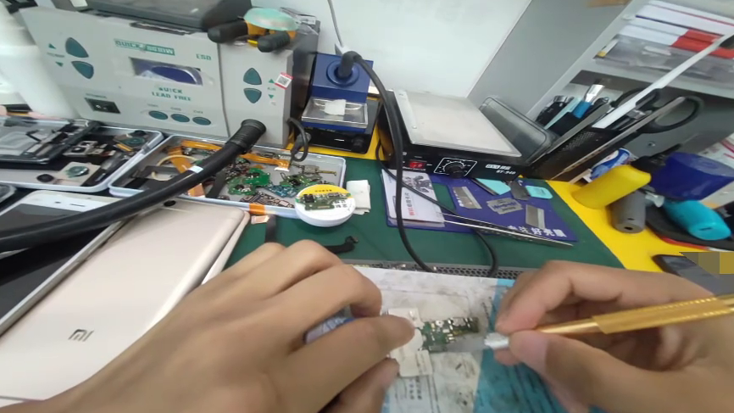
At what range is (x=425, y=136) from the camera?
0.283 m

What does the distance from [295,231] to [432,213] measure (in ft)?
0.422

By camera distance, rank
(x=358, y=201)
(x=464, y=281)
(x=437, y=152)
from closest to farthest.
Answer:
(x=464, y=281)
(x=358, y=201)
(x=437, y=152)

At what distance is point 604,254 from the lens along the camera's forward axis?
28.6 centimetres

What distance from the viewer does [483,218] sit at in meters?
0.282

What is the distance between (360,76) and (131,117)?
239 millimetres

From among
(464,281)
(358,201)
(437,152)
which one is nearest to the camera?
(464,281)

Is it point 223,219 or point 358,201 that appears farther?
point 358,201

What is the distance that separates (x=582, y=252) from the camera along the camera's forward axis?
0.917 ft

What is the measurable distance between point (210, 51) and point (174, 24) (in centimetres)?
3.4

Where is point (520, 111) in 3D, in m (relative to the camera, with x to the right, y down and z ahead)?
(0.204, -0.167, 0.342)

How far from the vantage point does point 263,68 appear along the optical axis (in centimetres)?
19.5

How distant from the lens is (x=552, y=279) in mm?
137

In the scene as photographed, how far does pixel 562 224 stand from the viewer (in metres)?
0.303

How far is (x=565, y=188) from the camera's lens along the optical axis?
1.188 ft

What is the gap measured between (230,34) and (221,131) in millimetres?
111

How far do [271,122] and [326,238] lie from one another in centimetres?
15.2

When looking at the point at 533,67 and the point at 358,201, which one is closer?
the point at 358,201

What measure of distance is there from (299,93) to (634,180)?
389mm

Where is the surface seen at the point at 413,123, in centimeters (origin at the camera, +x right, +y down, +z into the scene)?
(5.4, -12.9, 30.3)

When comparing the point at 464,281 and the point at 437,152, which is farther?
the point at 437,152

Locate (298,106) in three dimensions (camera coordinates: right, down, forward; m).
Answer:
(-0.074, -0.142, 0.269)

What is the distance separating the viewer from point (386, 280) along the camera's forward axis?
0.179m
